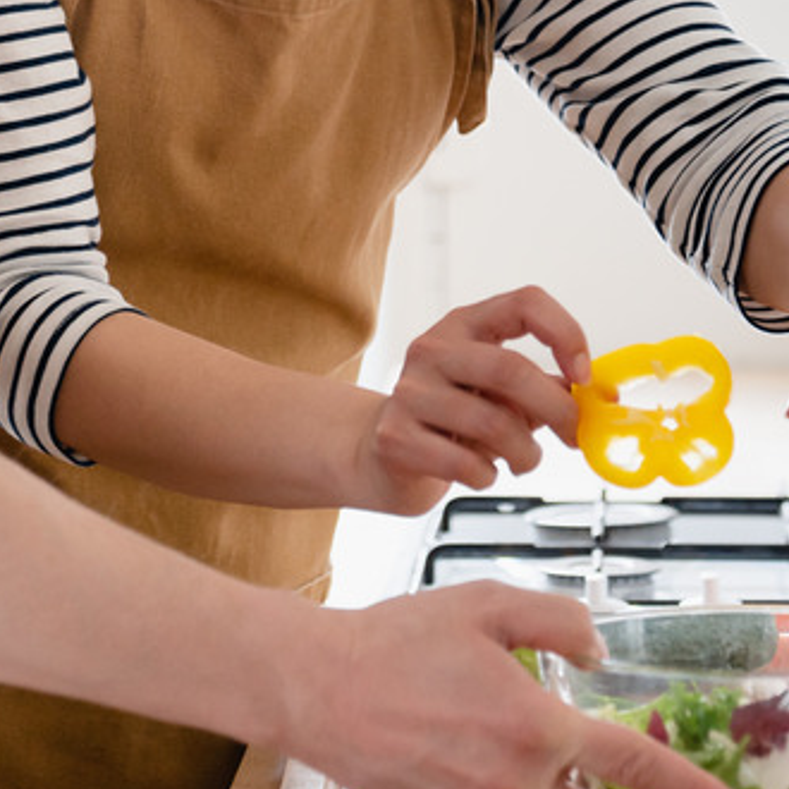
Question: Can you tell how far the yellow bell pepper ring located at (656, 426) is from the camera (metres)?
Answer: The estimated depth of the yellow bell pepper ring located at (656, 426) from the camera is 1.499 metres.

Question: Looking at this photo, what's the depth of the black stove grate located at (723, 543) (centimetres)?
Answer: The range from the camera to the black stove grate located at (723, 543) is 210.8 centimetres.

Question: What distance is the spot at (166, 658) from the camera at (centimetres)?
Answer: The range from the camera to the spot at (166, 658) is 119.3 centimetres.

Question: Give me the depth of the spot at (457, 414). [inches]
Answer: The z-distance from the camera to the spot at (457, 414) is 59.2 inches.

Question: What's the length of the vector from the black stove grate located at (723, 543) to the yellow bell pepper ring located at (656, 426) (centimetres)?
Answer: In the real scene, the black stove grate located at (723, 543) and the yellow bell pepper ring located at (656, 426) are separated by 63.6 centimetres, point to point.

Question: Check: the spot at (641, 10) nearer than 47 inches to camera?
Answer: no

